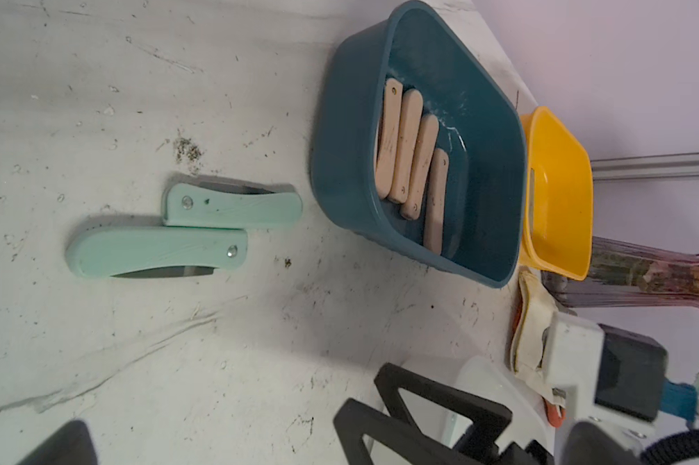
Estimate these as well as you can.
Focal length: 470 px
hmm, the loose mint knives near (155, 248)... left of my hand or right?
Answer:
left
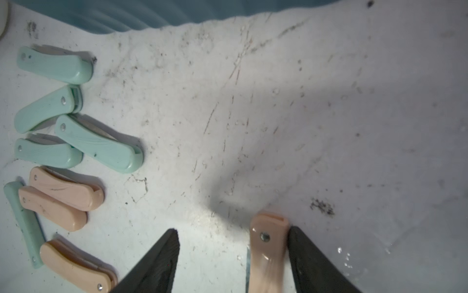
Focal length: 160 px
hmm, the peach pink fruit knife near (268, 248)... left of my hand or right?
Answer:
right
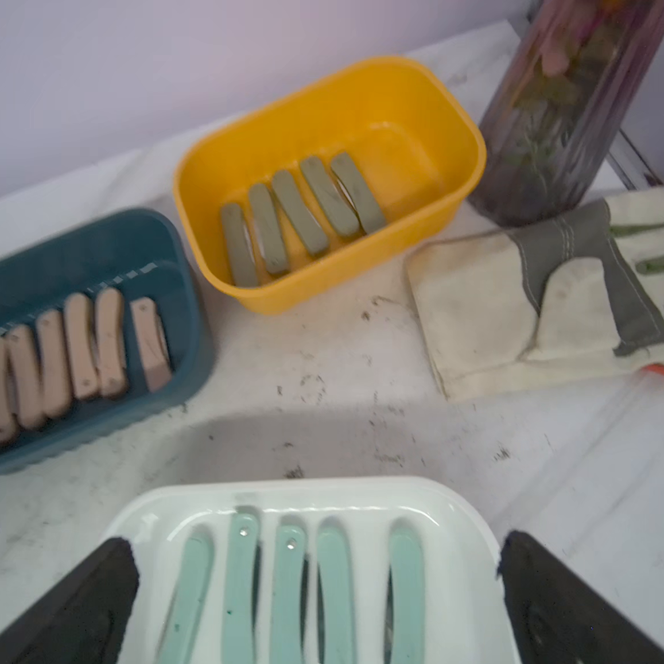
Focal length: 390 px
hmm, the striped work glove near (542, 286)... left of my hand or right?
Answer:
right
